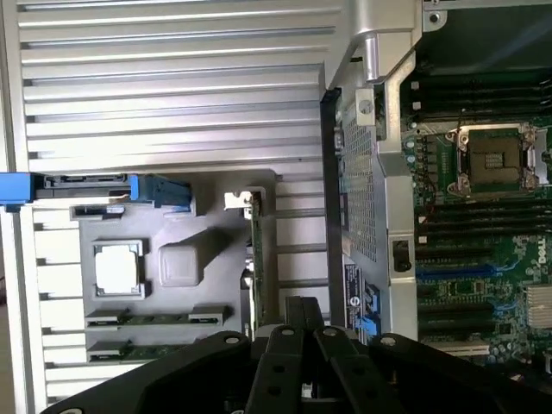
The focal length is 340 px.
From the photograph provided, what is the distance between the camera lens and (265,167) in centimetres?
37.7

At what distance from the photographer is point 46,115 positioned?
0.38m

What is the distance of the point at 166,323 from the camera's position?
1.152 ft

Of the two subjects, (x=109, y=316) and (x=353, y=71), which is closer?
(x=353, y=71)

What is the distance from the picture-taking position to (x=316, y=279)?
381 millimetres

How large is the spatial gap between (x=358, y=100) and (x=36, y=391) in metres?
0.46

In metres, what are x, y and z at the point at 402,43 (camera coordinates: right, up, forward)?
(0.079, 0.104, 0.209)

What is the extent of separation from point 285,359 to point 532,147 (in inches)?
15.32

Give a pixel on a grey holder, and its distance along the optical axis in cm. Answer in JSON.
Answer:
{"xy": [216, 285], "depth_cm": 37.2}

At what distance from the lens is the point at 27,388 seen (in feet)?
1.27

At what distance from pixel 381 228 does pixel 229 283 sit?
0.20 meters

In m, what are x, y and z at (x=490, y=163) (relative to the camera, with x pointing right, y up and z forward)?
(0.227, 0.050, 0.356)

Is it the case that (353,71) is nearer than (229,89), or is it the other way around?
(353,71)

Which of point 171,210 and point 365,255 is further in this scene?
point 171,210

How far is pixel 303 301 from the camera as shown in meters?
0.15

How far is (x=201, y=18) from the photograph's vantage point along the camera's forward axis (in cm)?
37.2

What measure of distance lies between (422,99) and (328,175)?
125 mm

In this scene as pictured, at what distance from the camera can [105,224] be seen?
37.1 centimetres
